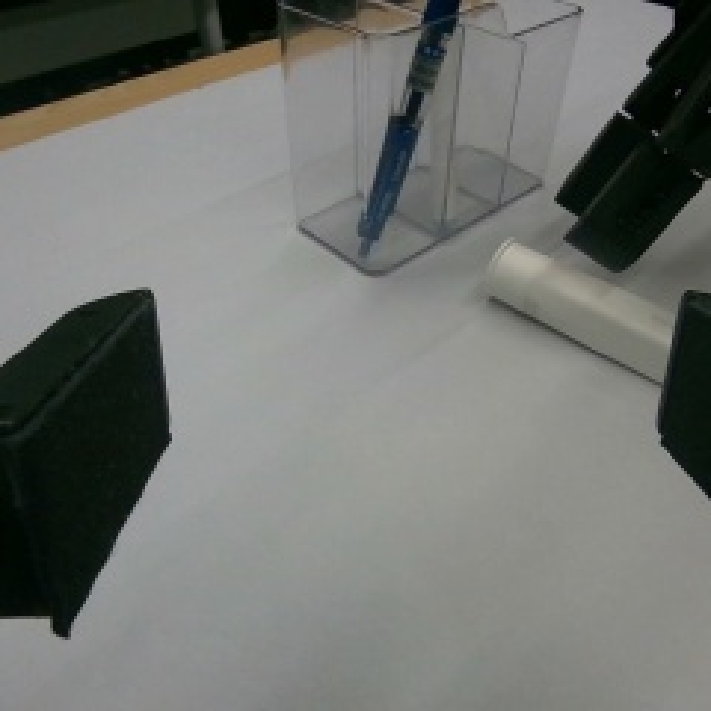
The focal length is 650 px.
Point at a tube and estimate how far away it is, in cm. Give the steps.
Position in the image: (582, 306)
Edges: (568, 335), (596, 276)
Apparent size = √((596 - 568)² + (335 - 276)²) = 65 px
True size ≈ 2.5 cm
Distance from the camera = focal length × true size / apparent size = 650 × 2.5 / 65 = 25.0 cm
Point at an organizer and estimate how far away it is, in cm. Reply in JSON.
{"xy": [525, 90], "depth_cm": 28.5}
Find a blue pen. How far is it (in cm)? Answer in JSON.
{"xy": [401, 134], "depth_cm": 24.7}
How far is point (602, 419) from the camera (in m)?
0.228
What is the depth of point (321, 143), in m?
0.265
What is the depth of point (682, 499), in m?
0.204
